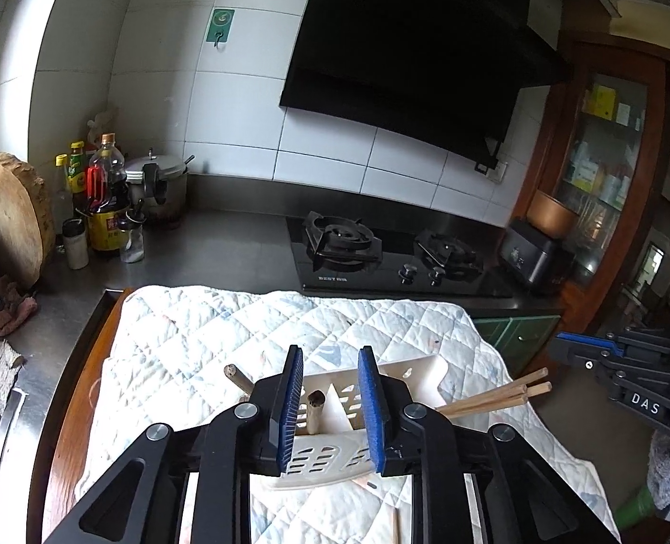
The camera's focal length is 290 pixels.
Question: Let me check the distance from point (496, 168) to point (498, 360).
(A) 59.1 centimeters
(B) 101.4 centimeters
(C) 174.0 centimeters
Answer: B

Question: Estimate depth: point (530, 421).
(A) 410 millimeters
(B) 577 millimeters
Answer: A

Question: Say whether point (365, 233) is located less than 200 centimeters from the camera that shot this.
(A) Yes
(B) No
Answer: A

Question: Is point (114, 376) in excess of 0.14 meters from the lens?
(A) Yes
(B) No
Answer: A

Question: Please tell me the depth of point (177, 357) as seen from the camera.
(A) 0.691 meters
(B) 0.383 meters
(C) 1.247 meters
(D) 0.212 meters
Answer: B

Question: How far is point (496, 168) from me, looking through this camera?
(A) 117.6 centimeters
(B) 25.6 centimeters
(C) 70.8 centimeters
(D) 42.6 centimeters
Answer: A

